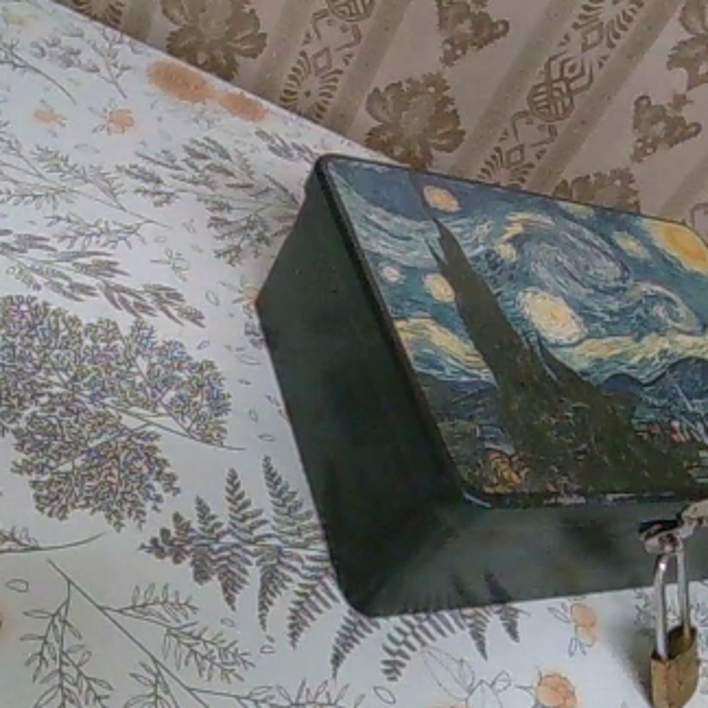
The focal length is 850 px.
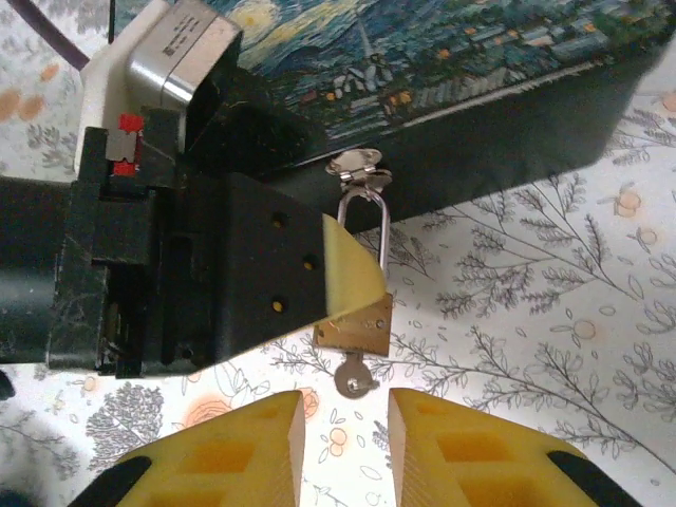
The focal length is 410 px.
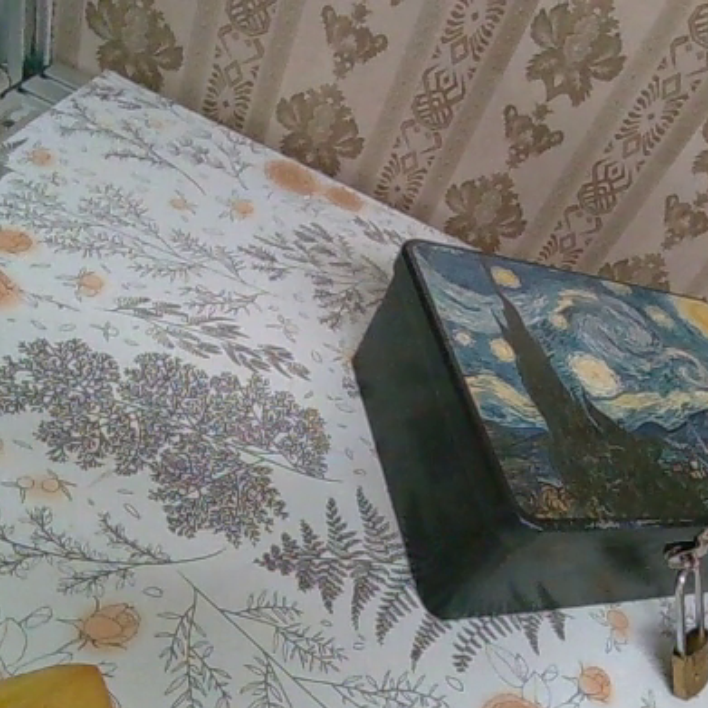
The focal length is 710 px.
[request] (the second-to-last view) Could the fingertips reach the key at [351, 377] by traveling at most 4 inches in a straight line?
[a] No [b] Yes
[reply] b
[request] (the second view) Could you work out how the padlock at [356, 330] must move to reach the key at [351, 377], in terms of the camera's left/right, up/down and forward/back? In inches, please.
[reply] left by 0.1 inches / down by 0.7 inches / forward by 0.0 inches
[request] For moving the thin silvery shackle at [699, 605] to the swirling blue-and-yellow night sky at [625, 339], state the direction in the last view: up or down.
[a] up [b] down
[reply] a
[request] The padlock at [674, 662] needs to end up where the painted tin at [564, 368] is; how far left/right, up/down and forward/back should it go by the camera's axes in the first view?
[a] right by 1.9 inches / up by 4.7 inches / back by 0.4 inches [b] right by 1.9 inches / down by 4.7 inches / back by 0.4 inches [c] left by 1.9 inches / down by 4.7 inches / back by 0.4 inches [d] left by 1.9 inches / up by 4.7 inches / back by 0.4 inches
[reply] d
